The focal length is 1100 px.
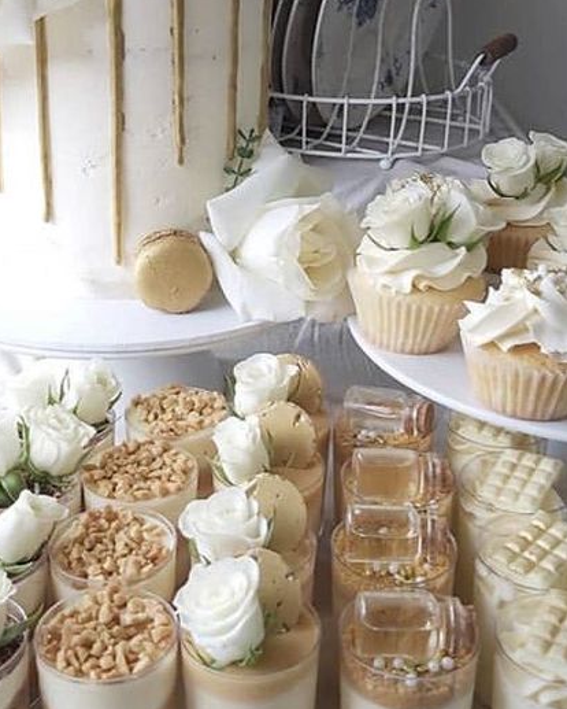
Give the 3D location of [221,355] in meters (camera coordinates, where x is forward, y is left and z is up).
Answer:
(1.19, 0.07, 0.00)

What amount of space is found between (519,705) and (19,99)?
54 cm

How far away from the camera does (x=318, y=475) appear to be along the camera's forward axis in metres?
0.79

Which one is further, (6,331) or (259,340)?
(259,340)

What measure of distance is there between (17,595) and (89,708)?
0.10 meters

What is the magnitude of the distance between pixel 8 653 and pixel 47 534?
0.09m

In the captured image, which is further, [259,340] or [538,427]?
[259,340]

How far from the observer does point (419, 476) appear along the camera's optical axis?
2.56 feet

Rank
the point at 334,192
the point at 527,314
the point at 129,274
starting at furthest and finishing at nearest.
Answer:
the point at 334,192 → the point at 129,274 → the point at 527,314

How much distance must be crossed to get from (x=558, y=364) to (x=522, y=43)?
3.11 ft

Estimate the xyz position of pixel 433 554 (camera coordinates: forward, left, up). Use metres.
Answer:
(0.71, -0.09, -0.12)

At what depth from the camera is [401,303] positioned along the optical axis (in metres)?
0.79

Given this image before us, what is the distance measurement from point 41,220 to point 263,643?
0.39 meters

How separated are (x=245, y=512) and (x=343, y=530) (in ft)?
0.30

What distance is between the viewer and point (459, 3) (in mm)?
1507

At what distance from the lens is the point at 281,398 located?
0.83 m

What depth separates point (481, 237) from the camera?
0.82 meters

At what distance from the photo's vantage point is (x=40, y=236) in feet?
2.86

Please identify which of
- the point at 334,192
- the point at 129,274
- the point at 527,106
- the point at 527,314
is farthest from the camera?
the point at 527,106

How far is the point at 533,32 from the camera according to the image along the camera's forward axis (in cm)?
154

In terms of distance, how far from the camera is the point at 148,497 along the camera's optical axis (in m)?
0.75

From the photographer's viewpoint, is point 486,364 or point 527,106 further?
point 527,106

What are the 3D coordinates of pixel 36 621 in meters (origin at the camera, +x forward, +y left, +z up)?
(0.66, 0.15, -0.16)
